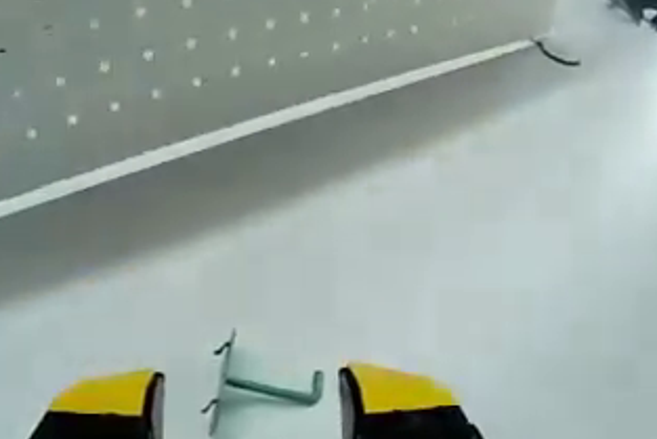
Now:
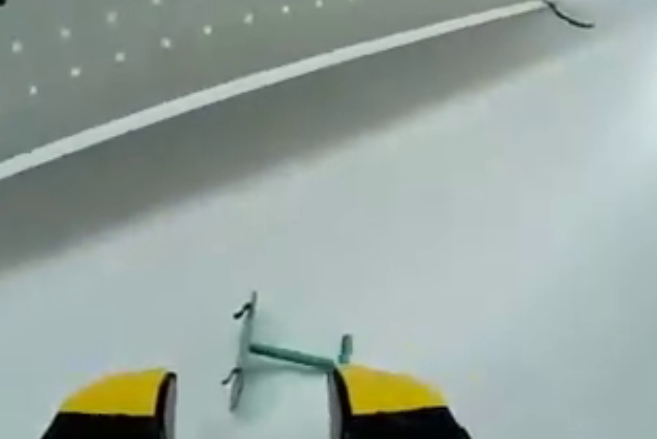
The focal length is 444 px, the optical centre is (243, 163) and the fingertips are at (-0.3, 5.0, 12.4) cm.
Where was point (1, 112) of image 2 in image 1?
[2, 154]
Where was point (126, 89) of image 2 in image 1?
[121, 136]
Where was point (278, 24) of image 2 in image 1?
[264, 75]
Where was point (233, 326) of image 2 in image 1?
[213, 361]
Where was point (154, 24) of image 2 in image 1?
[146, 76]
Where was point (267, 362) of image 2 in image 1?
[243, 394]
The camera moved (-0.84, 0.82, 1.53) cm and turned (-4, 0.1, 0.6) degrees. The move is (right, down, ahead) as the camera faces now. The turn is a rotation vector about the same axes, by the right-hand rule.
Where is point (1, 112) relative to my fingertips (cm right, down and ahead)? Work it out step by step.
Same point in image 1: (2, 154)
Lens distortion: too large to triangulate
Estimated depth ≈ 21.8 cm
Right of the camera ≈ -13.4 cm
Down from the camera ≈ -2.8 cm
From the fingertips = (right, down, depth) − fingertips = (-13.4, -2.8, 21.8) − (-0.3, 5.0, 12.4) = (-13.1, -7.8, 9.4) cm
Between the fingers? no
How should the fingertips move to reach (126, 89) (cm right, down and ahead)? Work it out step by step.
Same point in image 1: (121, 136)
Lens distortion: too large to triangulate
Estimated depth ≈ 24.7 cm
Right of the camera ≈ -6.7 cm
Down from the camera ≈ -4.3 cm
From the fingertips = (right, down, depth) − fingertips = (-6.7, -4.3, 24.7) − (-0.3, 5.0, 12.4) = (-6.4, -9.3, 12.3) cm
Between the fingers? no
